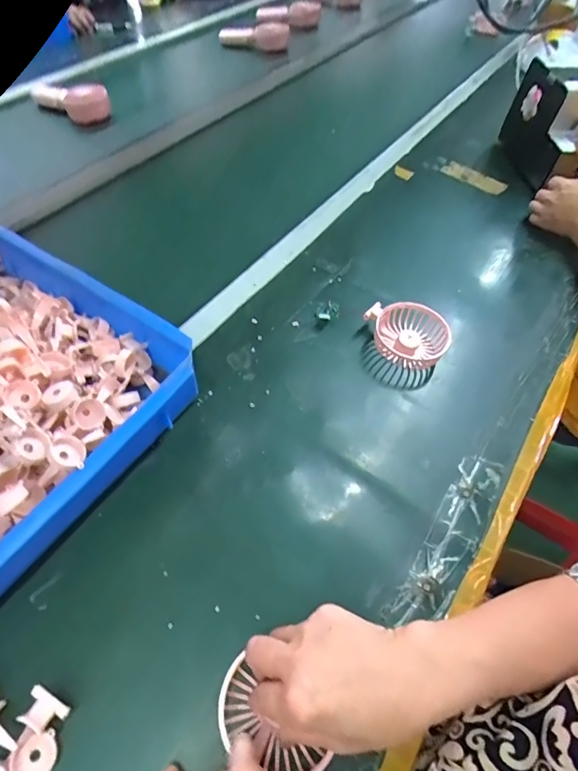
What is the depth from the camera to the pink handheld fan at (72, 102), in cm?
90.9
